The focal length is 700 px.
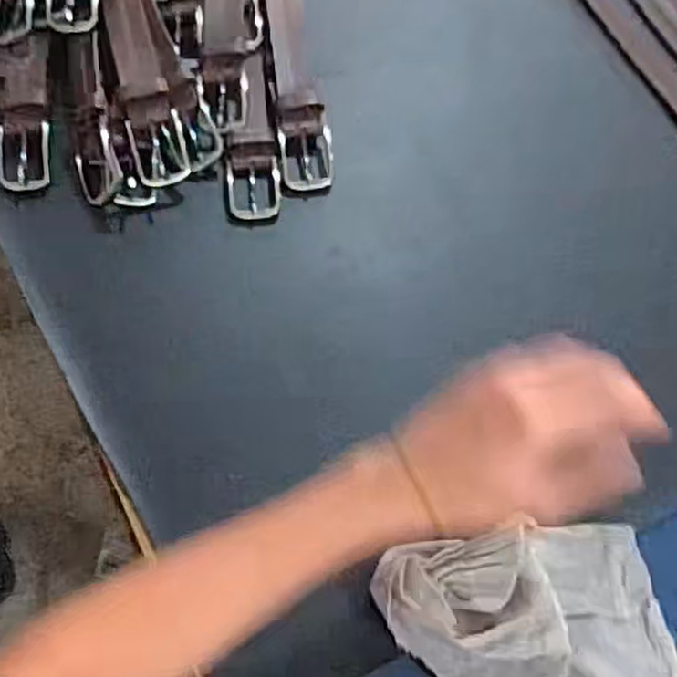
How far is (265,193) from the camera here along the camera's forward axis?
1.963 feet

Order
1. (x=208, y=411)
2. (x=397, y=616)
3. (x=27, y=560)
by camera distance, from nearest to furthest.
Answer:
(x=397, y=616), (x=208, y=411), (x=27, y=560)

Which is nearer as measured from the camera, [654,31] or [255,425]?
[255,425]

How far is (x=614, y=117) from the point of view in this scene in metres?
0.67

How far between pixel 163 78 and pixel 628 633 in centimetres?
54.8

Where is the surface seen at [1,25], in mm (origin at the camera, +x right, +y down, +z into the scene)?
(-295, -268, 613)

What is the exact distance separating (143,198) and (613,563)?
0.45 metres

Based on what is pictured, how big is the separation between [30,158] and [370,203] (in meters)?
0.29

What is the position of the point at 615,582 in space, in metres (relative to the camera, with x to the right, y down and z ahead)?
(0.188, 0.171, 0.489)

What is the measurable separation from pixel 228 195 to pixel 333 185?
0.294 ft

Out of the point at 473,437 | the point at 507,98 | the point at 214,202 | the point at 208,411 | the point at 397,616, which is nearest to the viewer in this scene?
the point at 473,437

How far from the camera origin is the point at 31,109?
591mm

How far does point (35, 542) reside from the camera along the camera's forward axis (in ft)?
3.90

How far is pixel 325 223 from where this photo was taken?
1.985 feet

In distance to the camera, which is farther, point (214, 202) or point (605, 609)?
point (214, 202)

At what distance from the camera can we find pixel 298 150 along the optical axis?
61.5 cm

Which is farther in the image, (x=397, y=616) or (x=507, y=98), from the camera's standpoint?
(x=507, y=98)

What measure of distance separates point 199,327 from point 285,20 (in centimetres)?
31.0

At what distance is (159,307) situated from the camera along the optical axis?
1.768 ft

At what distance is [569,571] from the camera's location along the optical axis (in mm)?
487

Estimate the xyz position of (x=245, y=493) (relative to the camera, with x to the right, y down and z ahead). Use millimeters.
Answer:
(-70, 116, 503)

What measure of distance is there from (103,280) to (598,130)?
445 mm

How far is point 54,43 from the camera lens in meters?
0.61
